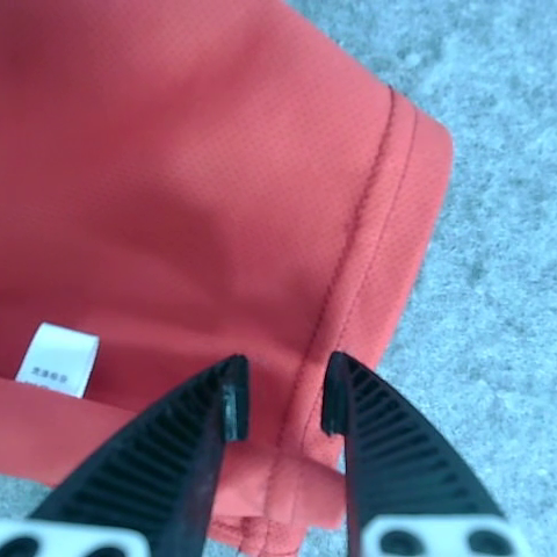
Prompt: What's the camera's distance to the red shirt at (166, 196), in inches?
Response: 5.1 in

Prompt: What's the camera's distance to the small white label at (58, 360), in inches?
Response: 5.2 in

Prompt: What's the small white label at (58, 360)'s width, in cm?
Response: 1.7 cm

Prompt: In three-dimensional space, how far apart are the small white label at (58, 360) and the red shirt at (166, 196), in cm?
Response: 4.9 cm

